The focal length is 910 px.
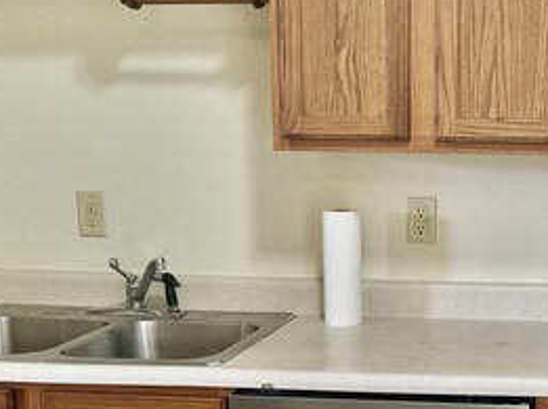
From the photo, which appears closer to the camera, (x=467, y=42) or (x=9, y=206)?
(x=467, y=42)

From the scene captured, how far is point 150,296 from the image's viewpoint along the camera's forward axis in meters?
2.48

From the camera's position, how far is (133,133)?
97.7 inches

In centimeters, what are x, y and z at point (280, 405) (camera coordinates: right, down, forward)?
(1, 39, 176)

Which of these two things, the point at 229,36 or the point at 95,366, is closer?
the point at 95,366

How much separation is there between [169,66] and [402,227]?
72 cm

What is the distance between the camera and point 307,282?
2357 mm

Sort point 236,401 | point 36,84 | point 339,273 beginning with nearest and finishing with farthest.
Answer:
1. point 236,401
2. point 339,273
3. point 36,84

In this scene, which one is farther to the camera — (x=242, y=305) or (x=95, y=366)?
(x=242, y=305)

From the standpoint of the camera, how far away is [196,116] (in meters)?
2.42

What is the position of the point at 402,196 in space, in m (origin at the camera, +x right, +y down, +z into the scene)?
(0.32, -0.02, 2.29)

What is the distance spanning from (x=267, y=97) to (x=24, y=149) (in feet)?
2.27

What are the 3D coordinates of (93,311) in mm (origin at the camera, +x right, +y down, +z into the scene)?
(-459, 282, 2444)

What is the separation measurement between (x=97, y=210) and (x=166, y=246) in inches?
8.2

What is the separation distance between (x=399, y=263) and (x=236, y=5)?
76 centimetres

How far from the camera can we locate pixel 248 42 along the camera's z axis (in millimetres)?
2365

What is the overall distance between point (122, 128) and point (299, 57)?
26.2 inches

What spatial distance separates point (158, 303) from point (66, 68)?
656 millimetres

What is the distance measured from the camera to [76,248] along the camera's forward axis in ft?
8.42

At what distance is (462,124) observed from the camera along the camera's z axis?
1.92 m

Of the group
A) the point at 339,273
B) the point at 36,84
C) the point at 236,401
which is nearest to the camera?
the point at 236,401

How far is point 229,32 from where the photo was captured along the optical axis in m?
2.38

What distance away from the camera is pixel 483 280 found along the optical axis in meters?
2.24
